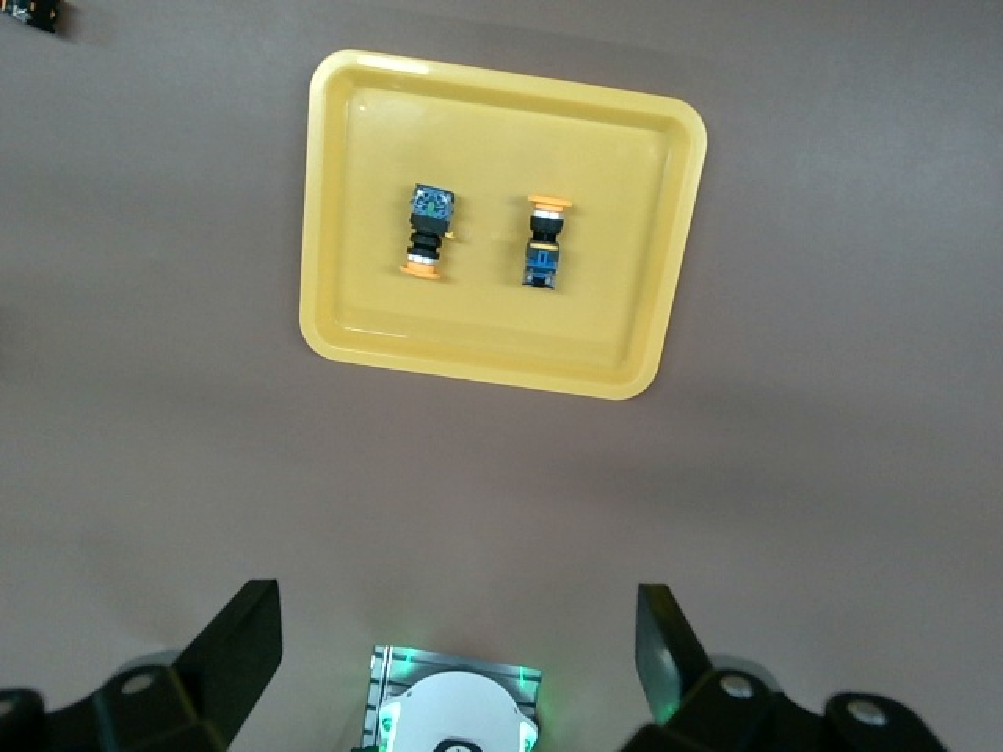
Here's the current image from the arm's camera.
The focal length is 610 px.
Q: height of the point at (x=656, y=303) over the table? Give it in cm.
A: Its height is 2.2 cm.
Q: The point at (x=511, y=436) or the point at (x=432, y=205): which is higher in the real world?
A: The point at (x=432, y=205) is higher.
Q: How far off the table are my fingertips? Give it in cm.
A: I'd estimate 43.1 cm.
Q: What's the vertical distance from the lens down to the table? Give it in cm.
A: It's 57.0 cm up.
